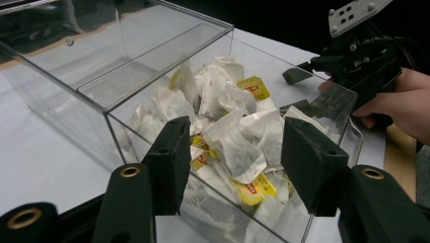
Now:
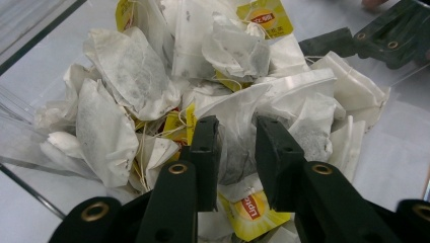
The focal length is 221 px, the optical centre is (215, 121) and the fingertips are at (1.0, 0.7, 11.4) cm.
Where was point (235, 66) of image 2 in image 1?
[236, 108]
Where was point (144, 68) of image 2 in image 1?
[183, 108]
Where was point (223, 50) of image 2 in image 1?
[230, 99]
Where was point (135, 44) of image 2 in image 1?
[178, 96]
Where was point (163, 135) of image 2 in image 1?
[193, 145]
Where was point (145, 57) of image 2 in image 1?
[184, 103]
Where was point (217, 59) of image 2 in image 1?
[226, 103]
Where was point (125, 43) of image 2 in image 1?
[172, 95]
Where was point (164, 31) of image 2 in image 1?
[195, 92]
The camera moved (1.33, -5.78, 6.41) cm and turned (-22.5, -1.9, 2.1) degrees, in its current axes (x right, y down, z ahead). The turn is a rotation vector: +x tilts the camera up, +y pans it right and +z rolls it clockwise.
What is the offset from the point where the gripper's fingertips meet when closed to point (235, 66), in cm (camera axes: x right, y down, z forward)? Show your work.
Same point in image 1: (236, 108)
Lens distortion: small
Without the rotation = (236, 108) rotated by (22.5, 1.9, -2.1) degrees = (244, 13)
Disparity in y = 13 - 66 = -53 px
Pixels from centre = 13 - 121 = -108 px
Depth = (focal length * move down - pixels from centre * move ahead) / disparity = (221 * (-5.78) - (-108) * 6.41) / (-53) = (-1277.38 - (-692.28)) / (-53) = -585.1 / (-53) = 11.0 cm
Right of the camera = (x - centre x) * depth / focal length = (235 - 215) * 11.0 / 221 = 1.0 cm
Down from the camera = (y - centre y) * depth / focal length = (66 - 121) * 11.0 / 221 = -2.7 cm
Offset = (right, down, depth) - fingertips = (1.0, -2.7, 11.0) - (1.0, 0.7, 11.4) = (0.0, -3.4, -0.4) cm
Between the fingers? no
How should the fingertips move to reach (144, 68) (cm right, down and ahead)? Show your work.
Same point in image 1: (183, 108)
Lens distortion: small
Without the rotation = (183, 108) rotated by (22.5, 1.9, -2.1) degrees = (185, 15)
Disparity in y = 15 - 68 = -53 px
Pixels from centre = 15 - 121 = -106 px
Depth = (focal length * move down - pixels from centre * move ahead) / disparity = (221 * (-5.78) - (-106) * 6.41) / (-53) = (-1277.38 - (-679.46)) / (-53) = -597.92 / (-53) = 11.3 cm
Right of the camera = (x - centre x) * depth / focal length = (144 - 215) * 11.3 / 221 = -3.6 cm
Down from the camera = (y - centre y) * depth / focal length = (68 - 121) * 11.3 / 221 = -2.7 cm
Offset = (right, down, depth) - fingertips = (-3.6, -2.7, 11.3) - (1.0, 0.7, 11.4) = (-4.6, -3.4, -0.1) cm
Between the fingers? no
